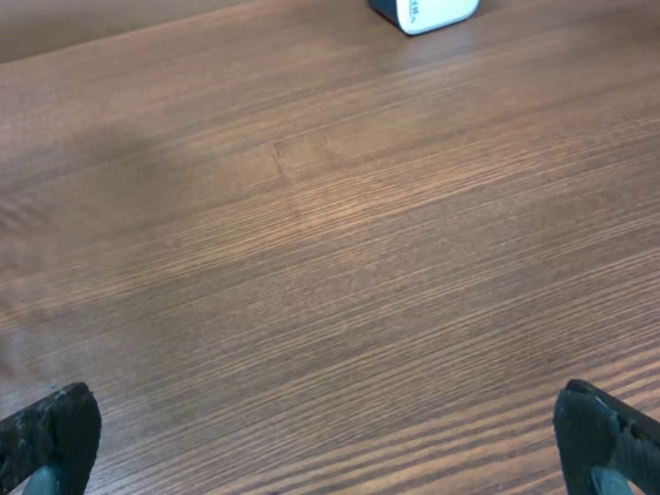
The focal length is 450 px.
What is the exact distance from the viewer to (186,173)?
32.1 centimetres

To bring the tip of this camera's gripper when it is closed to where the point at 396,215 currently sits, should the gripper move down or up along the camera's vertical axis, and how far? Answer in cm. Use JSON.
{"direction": "up", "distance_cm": 5.4}

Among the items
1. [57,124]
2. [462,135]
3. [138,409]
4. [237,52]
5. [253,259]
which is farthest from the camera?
[237,52]

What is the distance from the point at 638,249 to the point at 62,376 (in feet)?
1.01

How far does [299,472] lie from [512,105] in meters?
0.29

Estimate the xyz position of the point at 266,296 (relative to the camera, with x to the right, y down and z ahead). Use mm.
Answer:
(-35, 26, 243)

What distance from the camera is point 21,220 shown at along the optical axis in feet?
1.01

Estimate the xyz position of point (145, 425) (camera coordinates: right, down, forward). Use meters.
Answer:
(-0.085, 0.082, 0.203)

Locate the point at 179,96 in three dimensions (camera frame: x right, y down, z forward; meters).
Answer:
(-0.132, -0.133, 0.392)

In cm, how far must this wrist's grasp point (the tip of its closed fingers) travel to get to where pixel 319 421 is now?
10.9

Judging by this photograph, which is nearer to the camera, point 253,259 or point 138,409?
point 138,409

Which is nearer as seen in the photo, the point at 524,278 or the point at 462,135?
the point at 524,278

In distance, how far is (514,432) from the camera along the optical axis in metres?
0.18

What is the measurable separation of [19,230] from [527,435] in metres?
0.33

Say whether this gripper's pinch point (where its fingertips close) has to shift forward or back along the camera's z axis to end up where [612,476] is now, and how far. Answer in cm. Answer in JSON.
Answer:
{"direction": "back", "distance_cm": 2.2}

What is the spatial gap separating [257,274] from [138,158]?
0.16m

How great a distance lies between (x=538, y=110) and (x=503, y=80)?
47mm

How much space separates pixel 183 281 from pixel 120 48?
34.4 centimetres

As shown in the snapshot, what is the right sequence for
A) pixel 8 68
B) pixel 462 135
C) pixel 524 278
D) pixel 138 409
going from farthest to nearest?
pixel 8 68, pixel 462 135, pixel 524 278, pixel 138 409

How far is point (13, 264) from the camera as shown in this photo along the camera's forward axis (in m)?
0.28

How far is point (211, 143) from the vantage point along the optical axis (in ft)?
1.12

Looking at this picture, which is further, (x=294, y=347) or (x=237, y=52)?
(x=237, y=52)

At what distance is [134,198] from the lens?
30.9 cm

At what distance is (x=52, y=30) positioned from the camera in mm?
483

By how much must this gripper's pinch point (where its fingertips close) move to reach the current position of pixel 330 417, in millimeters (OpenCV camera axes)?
(1, 41, 101)

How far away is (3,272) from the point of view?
0.908ft

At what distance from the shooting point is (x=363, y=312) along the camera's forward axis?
229mm
